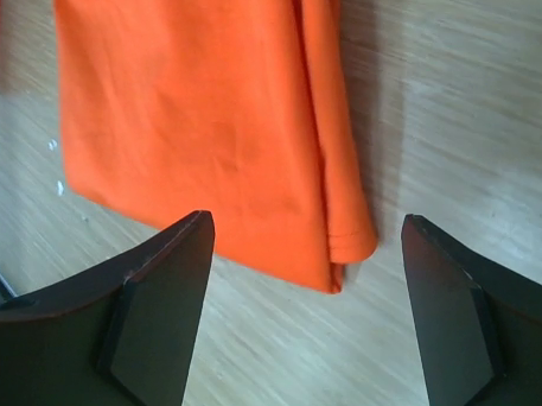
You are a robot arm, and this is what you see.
What's the lateral misalignment of the orange cloth at pixel (202, 94) relative to the jaws?
Options: 55 mm to the right | 55 mm to the left
55 mm to the left
How far does the hand have to reach forward to get level with the orange cloth at pixel (202, 94)?
Options: 47 mm | 22 mm | 100 mm
100 mm
